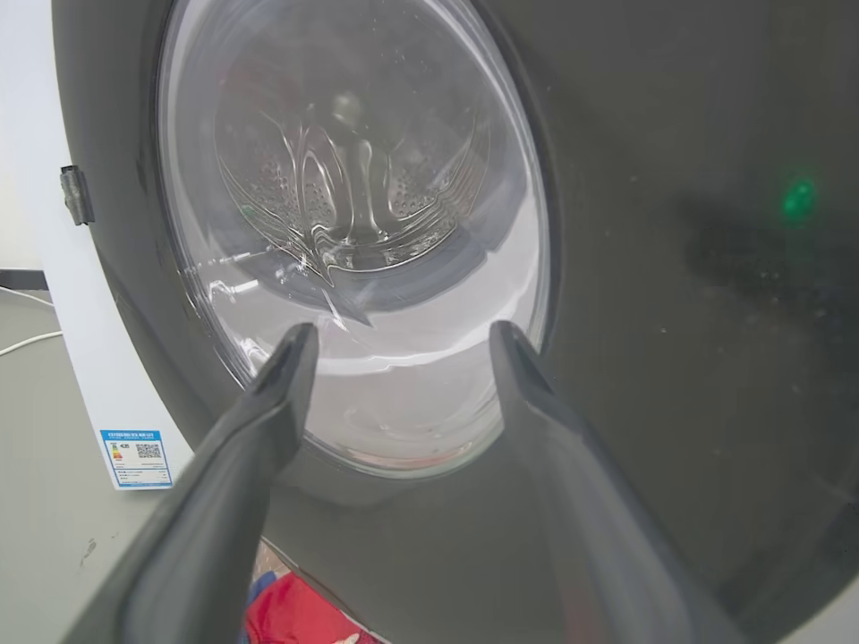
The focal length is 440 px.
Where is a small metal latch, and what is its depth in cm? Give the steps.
Pixel: (73, 182)
Edges: (69, 166), (83, 224)
Size in the image = sqrt((83 - 69)^2 + (224 - 166)^2) = 60 px
Real size: about 4.7 cm
Distance from the camera = focal length * real size / size in the image = 440 * 4.7 / 60 = 34.5 cm
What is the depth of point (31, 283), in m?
1.023
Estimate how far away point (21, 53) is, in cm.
32.0
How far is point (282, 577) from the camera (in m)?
0.485
